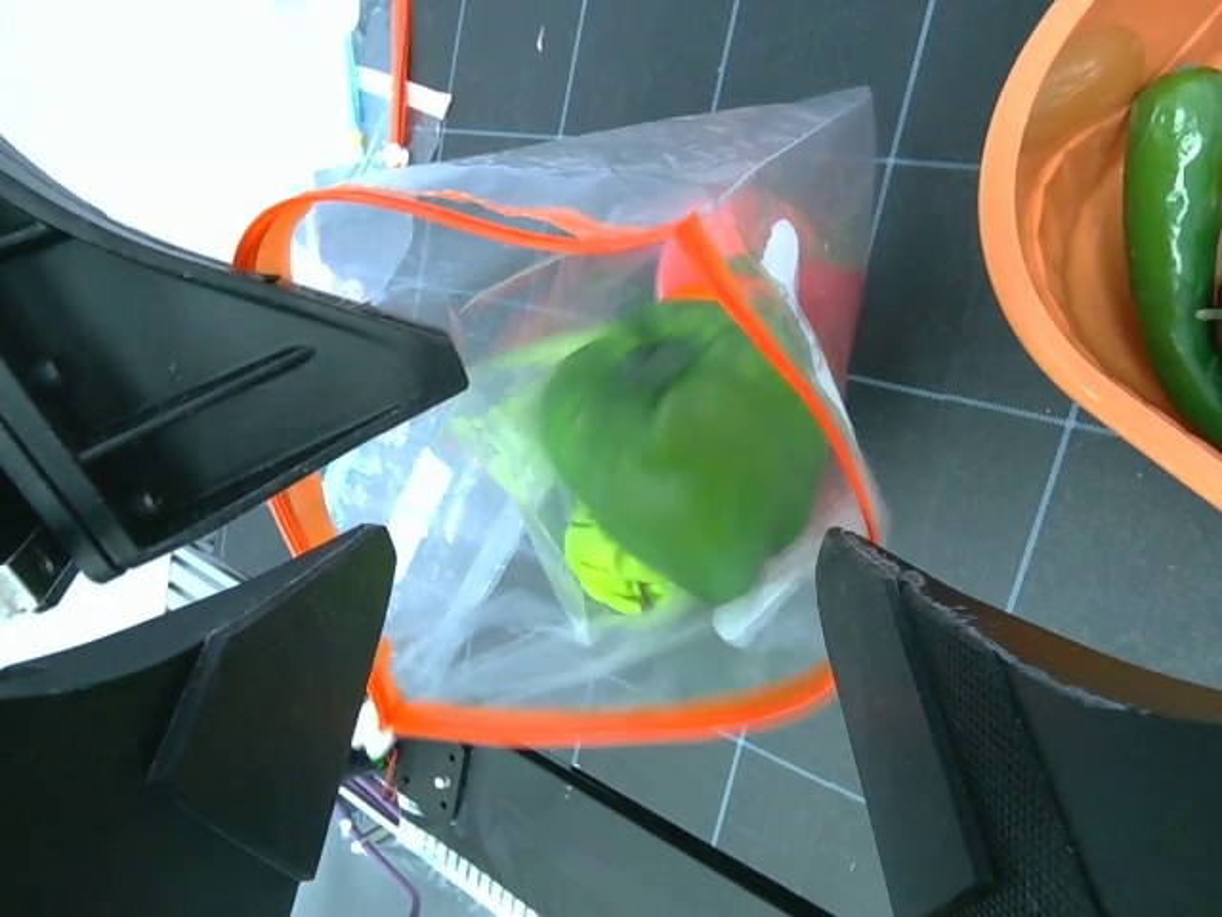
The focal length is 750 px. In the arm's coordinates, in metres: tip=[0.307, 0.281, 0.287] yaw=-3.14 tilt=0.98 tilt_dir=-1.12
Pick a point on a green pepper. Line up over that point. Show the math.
Green pepper: at (1173, 167)
Where the gripper would land: (897, 485)
Offset right in the image: about 0.104 m
Offset up in the image: about 0.116 m
Image right, in the arm's axes = (cos(yaw), sin(yaw)) = (cos(-3.14), sin(-3.14)) = (-1.000, -0.002)
Image up, in the arm's axes = (-sin(yaw), cos(yaw)) = (0.002, -1.000)
Move = offset right * image right + offset up * image up = 0.104 * (-1.000, -0.002) + 0.116 * (0.002, -1.000) = (-0.104, -0.116) m
Target = tip + move = (0.307, 0.281) + (-0.104, -0.116) = (0.203, 0.165) m
Distance to move = sqrt((-0.104)^2 + (-0.116)^2) = 0.156 m
Lined up before the move (within 0.02 m)? 0.156 >= 0.02, so no
